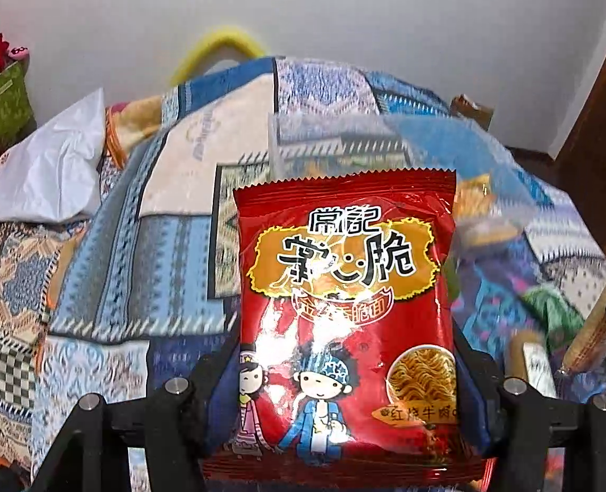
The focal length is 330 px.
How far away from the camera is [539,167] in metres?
1.72

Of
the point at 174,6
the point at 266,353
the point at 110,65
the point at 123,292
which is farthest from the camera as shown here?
the point at 110,65

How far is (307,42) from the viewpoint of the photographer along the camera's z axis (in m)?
1.15

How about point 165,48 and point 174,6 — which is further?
point 165,48

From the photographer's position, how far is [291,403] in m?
0.08

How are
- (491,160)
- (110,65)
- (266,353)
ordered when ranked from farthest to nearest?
(110,65) > (491,160) > (266,353)

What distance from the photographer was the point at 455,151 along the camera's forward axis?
384 mm

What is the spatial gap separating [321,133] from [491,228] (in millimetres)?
250

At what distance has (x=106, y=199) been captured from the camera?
374 millimetres

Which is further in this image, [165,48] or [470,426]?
[165,48]

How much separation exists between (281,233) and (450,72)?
1619mm

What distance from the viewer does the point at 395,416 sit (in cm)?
7.7

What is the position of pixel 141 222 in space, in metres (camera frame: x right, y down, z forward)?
(-0.178, -0.025, 0.324)

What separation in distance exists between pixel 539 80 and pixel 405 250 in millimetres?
2035

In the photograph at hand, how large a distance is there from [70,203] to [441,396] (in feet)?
2.39

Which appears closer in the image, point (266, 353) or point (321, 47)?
point (266, 353)

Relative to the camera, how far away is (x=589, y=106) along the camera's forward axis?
4.254ft

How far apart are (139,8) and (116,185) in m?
1.06

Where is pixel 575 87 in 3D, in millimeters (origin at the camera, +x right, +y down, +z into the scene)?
(1718, -1036, 1339)

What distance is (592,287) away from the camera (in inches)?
10.90

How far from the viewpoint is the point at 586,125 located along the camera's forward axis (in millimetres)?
1356

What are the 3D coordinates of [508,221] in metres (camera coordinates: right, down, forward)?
(0.195, -0.023, 0.264)

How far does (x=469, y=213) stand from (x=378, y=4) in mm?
1248
